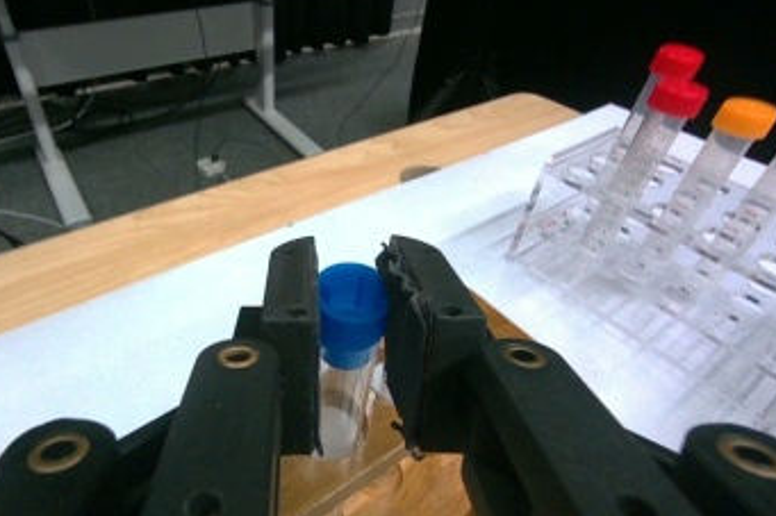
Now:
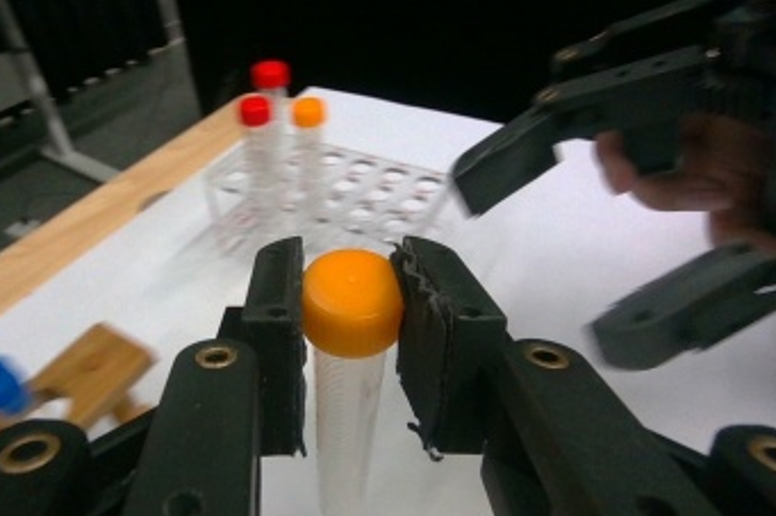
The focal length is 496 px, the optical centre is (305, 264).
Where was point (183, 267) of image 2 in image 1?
[457, 253]
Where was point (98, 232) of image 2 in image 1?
[353, 187]
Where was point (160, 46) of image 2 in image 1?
[380, 34]
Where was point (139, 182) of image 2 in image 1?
[400, 150]
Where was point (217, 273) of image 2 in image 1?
[498, 275]
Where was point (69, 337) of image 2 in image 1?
hidden
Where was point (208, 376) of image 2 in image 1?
on the gripper
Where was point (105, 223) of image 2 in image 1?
[361, 180]
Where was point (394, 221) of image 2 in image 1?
out of view
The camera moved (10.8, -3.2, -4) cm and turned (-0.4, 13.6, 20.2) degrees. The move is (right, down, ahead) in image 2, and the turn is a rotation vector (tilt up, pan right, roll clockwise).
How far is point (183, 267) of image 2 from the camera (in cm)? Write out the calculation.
Match in image 1: (457, 253)
Lens distortion: small
Corrected for the turn = (457, 253) rotated by (0.4, -13.6, -20.2) degrees = (324, 220)
Parallax in x = 324 - 183 = 141 px
Pixels from centre = 324 - 305 = 19 px
Depth = (focal length · move right - pixels from centre · move ahead) / parallax = (496 · 10.8 - 19 · (-4)) / 141 = (5356.8 - (-76)) / 141 = 5432.8 / 141 = 38.5 cm
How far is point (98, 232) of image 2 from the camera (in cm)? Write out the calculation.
Match in image 1: (353, 187)
Lens distortion: small
Corrected for the turn = (353, 187) rotated by (0.4, -13.6, -20.2) degrees = (206, 191)
Parallax in x = 206 - 98 = 108 px
Pixels from centre = 206 - 305 = -99 px
Depth = (focal length · move right - pixels from centre · move ahead) / parallax = (496 · 10.8 - (-99) · (-4)) / 108 = (5356.8 - 396) / 108 = 4960.8 / 108 = 45.9 cm
